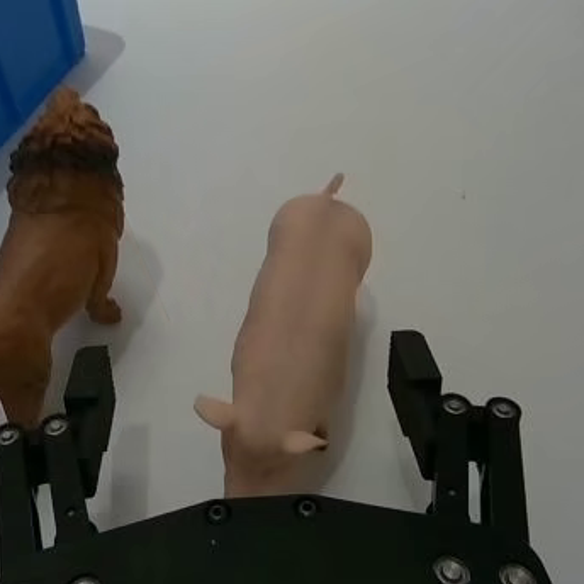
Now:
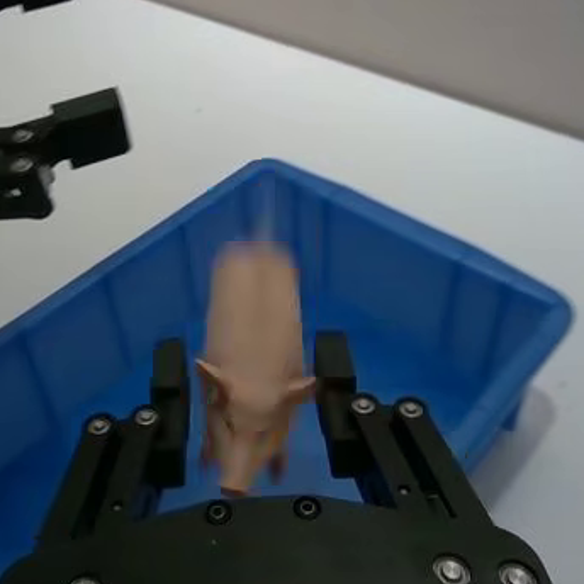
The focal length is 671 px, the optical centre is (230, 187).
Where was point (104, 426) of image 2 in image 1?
on the gripper
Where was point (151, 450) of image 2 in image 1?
on the gripper
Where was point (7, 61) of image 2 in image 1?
out of view
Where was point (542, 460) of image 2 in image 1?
[107, 79]
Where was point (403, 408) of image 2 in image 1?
on the gripper
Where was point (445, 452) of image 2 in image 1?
on the gripper
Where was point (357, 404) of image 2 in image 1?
on the gripper
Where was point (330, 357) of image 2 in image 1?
on the gripper
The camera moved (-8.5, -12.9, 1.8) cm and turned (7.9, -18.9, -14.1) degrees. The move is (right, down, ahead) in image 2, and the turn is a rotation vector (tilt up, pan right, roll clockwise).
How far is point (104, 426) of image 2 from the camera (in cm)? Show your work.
In image 1: it moves with the camera, so can't triangulate
Depth: about 14.4 cm
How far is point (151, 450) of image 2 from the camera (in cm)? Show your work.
In image 1: it moves with the camera, so can't triangulate
Depth: about 14.0 cm
